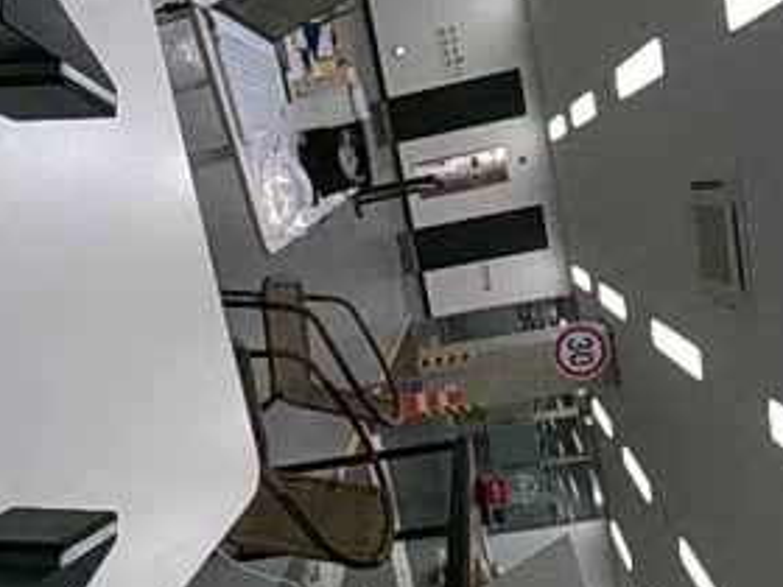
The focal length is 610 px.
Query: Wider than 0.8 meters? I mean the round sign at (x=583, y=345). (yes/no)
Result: No
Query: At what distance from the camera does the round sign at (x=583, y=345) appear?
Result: 4.84 meters
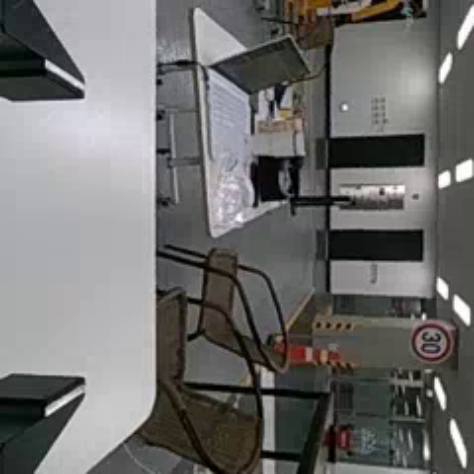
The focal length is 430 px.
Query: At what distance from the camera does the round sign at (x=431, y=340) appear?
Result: 4.62 meters
